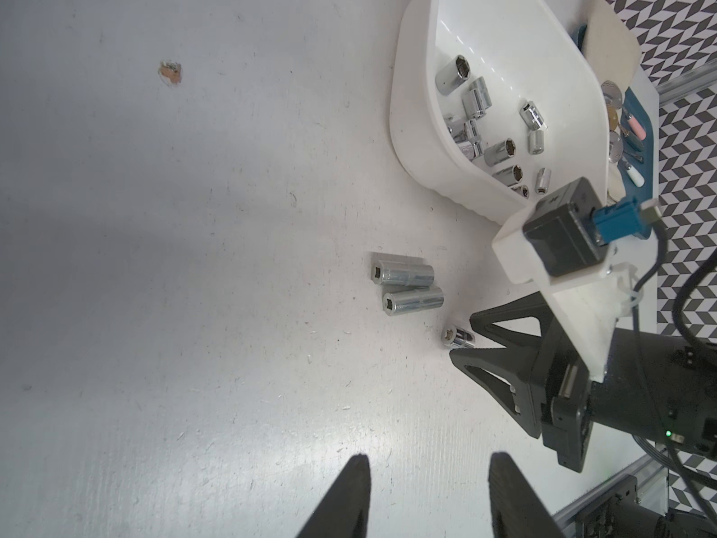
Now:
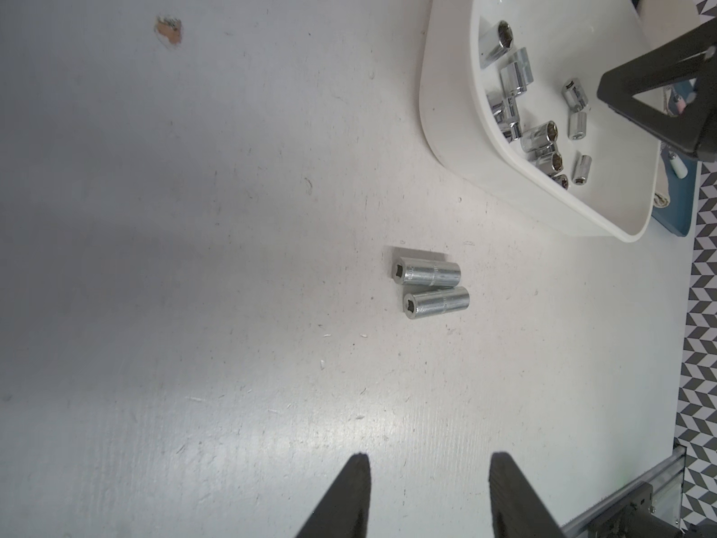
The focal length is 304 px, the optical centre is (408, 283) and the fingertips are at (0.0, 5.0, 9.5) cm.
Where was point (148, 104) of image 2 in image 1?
[152, 133]
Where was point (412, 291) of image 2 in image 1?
[390, 291]
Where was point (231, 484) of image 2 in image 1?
[227, 469]
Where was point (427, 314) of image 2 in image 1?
[405, 311]
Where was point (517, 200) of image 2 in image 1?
[481, 208]
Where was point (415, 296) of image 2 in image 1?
[394, 295]
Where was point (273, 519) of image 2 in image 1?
[267, 504]
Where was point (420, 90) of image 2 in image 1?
[390, 116]
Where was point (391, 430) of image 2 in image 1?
[376, 421]
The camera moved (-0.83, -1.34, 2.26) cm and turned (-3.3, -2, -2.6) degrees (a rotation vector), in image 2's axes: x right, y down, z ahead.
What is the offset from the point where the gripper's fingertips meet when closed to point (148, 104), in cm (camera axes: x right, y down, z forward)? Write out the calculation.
Same point in image 1: (152, 133)
Lens distortion: small
Corrected for the turn = (152, 133) rotated by (3.3, 2, 2.6) degrees = (169, 104)
Parallax in x = 169 - 148 = 21 px
Pixels from centre = 169 - 408 = -239 px
Depth = (focal length * move right - pixels from centre * move ahead) / parallax = (304 * (-0.83) - (-239) * 2.26) / 21 = (-252.32 - (-540.14)) / 21 = 287.82 / 21 = 13.7 cm
Right of the camera: about -11.8 cm
Down from the camera: about -7.6 cm
Offset = (right, down, depth) - fingertips = (-11.8, -7.6, 13.7) - (0.0, 5.0, 9.5) = (-11.8, -12.6, 4.2) cm
Between the fingers? no
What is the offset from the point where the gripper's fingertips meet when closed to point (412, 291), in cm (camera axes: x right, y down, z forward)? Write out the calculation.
Same point in image 1: (390, 291)
Lens distortion: small
Corrected for the turn = (390, 291) rotated by (3.3, 2, 2.6) degrees = (401, 273)
Parallax in y = 273 - 291 = -18 px
Pixels from centre = 273 - 283 = -10 px
Depth = (focal length * move down - pixels from centre * move ahead) / parallax = (304 * (-1.34) - (-10) * 2.26) / (-18) = (-407.36 - (-22.6)) / (-18) = -384.76 / (-18) = 21.4 cm
Right of the camera = (x - centre x) * depth / focal length = (412 - 408) * 21.4 / 304 = 0.3 cm
Down from the camera = (y - centre y) * depth / focal length = (291 - 283) * 21.4 / 304 = 0.6 cm
Offset = (right, down, depth) - fingertips = (0.3, 0.6, 21.4) - (0.0, 5.0, 9.5) = (0.3, -4.4, 11.9) cm
Between the fingers? no
